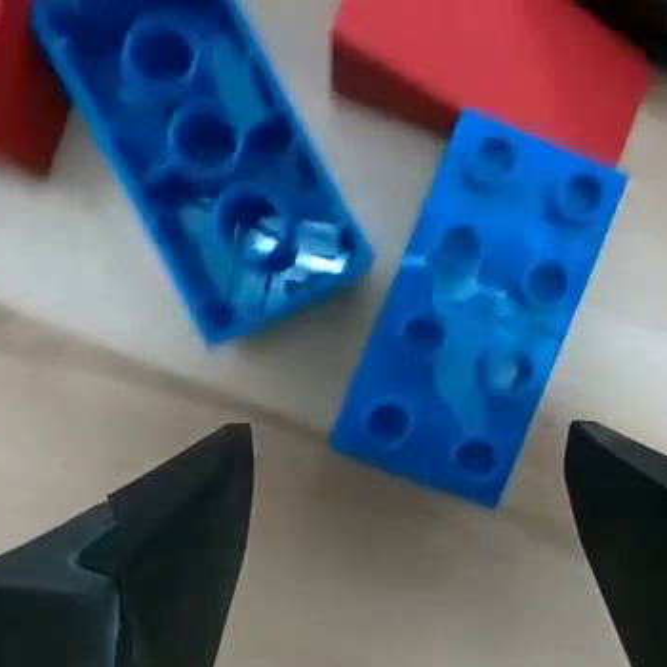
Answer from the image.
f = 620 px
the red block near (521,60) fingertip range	7.3 centimetres
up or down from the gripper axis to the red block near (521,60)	up
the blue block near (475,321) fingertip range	2.5 centimetres
